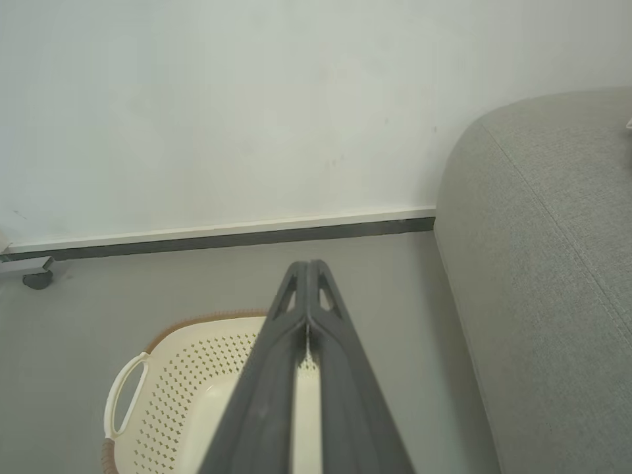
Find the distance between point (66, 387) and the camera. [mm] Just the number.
591
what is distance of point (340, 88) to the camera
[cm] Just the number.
58.3
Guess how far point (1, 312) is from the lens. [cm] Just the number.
77.9
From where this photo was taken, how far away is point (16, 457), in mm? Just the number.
499
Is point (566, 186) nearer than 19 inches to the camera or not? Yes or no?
Yes
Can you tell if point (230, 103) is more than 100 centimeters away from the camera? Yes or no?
No
